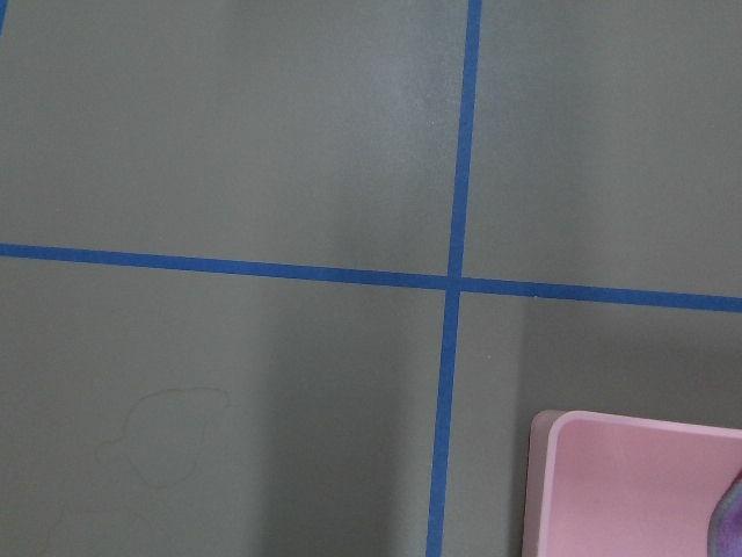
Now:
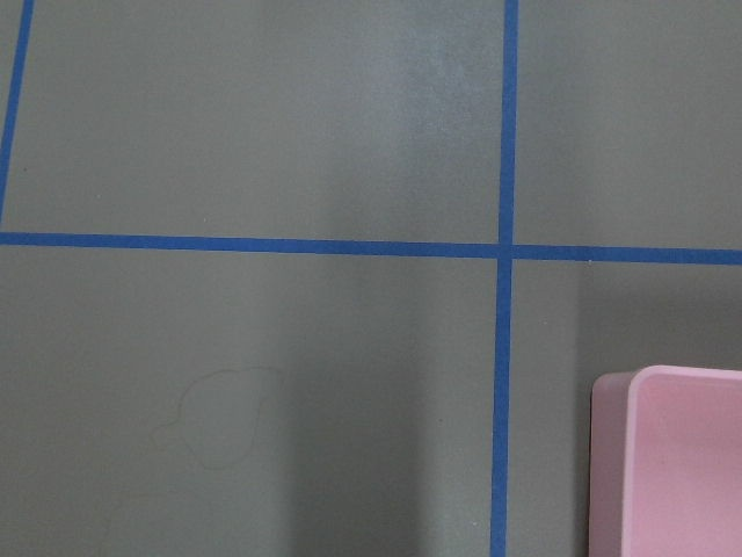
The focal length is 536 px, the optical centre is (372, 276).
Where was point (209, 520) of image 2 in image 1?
[148, 539]
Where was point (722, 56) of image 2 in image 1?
[673, 102]
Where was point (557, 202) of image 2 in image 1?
[506, 238]
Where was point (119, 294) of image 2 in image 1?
[71, 307]
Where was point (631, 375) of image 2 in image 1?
[553, 419]
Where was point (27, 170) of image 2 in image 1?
out of view
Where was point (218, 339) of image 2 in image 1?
[167, 357]
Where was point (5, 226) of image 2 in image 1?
out of view
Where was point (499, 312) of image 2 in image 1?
[444, 344]
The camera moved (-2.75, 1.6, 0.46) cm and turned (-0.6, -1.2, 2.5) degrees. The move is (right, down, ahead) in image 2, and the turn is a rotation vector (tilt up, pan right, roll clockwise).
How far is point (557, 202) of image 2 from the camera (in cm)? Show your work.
In image 1: (506, 238)
Lens distortion: small
Corrected for the turn = (506, 238) rotated by (0.6, 1.2, -2.5) degrees = (516, 226)
Parallax in x = 516 - 557 = -41 px
Pixels from centre = 516 - 372 = 144 px
Depth = (focal length · move right - pixels from centre · move ahead) / parallax = (536 · (-2.75) - 144 · 0.46) / (-41) = (-1474 - 66.24) / (-41) = -1540.24 / (-41) = 37.6 cm
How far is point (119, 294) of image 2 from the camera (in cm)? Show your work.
In image 1: (71, 307)
Lens distortion: small
Corrected for the turn = (71, 307) rotated by (0.6, 1.2, -2.5) degrees = (87, 314)
Parallax in x = 87 - 119 = -32 px
Pixels from centre = 87 - 372 = -285 px
Depth = (focal length · move right - pixels from centre · move ahead) / parallax = (536 · (-2.75) - (-285) · 0.46) / (-32) = (-1474 - (-131.1)) / (-32) = -1342.9 / (-32) = 42.0 cm
